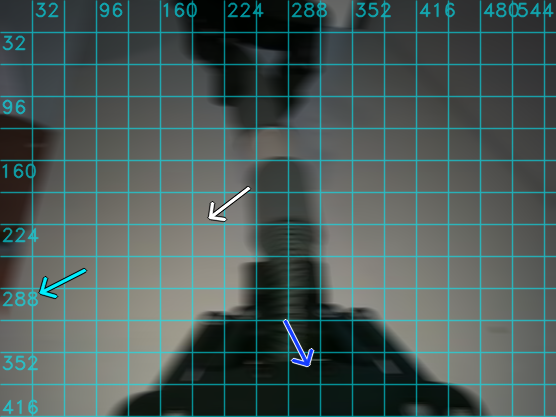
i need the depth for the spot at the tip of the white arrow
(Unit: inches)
14.7
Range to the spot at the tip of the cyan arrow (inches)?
11.6
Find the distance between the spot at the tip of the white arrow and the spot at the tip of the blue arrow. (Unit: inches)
10.9
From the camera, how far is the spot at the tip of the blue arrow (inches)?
4.1
